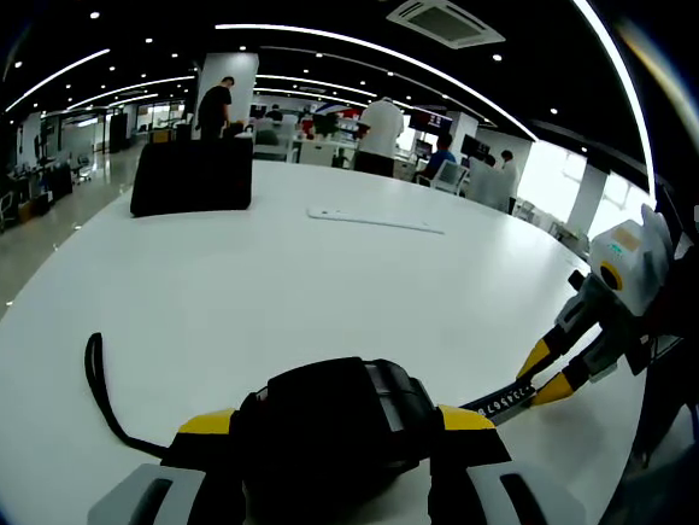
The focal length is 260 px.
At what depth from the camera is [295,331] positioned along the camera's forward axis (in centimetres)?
20.2

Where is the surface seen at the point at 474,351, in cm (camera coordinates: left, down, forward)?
(-12.4, 8.6, 21.9)

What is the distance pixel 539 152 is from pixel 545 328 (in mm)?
6593

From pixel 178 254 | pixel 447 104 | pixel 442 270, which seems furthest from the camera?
pixel 447 104

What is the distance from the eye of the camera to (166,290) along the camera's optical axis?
0.664 ft

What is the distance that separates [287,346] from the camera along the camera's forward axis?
7.30 inches

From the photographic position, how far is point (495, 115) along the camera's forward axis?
4796mm

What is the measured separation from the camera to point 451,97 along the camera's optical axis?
188.77 inches

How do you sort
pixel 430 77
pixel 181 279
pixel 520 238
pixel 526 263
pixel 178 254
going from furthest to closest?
pixel 430 77, pixel 520 238, pixel 526 263, pixel 178 254, pixel 181 279

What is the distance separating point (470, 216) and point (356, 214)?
1.452ft

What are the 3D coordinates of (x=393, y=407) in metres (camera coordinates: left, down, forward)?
(-0.015, 0.050, 0.078)

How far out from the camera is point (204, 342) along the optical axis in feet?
0.55

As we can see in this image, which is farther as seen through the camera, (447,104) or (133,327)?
(447,104)

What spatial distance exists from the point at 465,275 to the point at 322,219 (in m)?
0.24

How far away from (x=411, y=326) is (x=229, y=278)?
0.19m

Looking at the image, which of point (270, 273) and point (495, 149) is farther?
point (495, 149)

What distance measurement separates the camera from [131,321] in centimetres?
15.9

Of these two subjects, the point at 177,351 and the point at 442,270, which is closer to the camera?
the point at 177,351

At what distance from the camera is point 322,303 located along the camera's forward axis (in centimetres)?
23.8

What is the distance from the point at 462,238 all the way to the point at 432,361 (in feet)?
1.24

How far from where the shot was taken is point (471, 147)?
4505mm

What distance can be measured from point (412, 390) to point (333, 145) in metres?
3.62

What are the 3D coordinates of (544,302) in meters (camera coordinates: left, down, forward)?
(-0.346, 0.062, 0.353)
